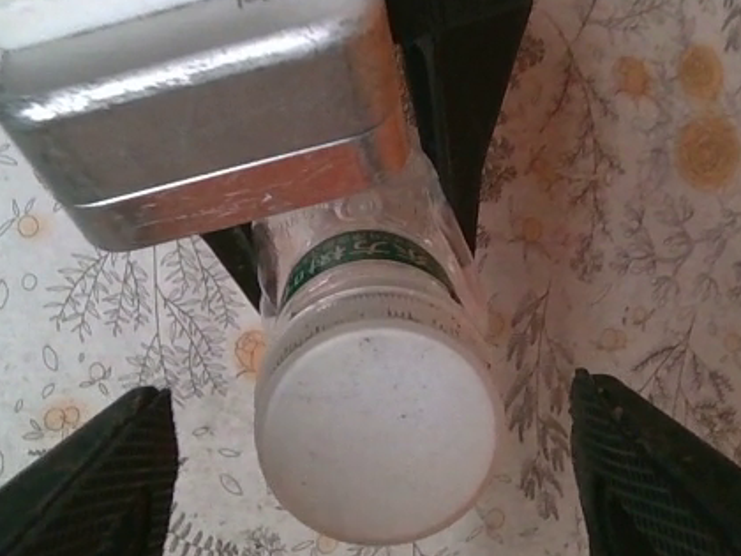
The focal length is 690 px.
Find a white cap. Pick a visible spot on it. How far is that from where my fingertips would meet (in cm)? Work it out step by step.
Where the fingertips would meet: at (373, 411), depth ≈ 9.6 cm
White cap: at (378, 420), depth ≈ 10.1 cm
Ahead = object depth - fingertip depth = 10.1 - 9.6 = 0.5 cm
Right of the fingertips ≈ 0.1 cm
Down from the fingertips ≈ 0.3 cm
Total distance = √(ahead² + right² + down²) = √(0.5² + 0.1² + 0.3²) = 0.6 cm
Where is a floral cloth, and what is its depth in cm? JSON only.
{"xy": [715, 94], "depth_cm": 34.7}
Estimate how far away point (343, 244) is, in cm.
13.6
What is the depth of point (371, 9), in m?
0.07
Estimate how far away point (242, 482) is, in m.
0.29
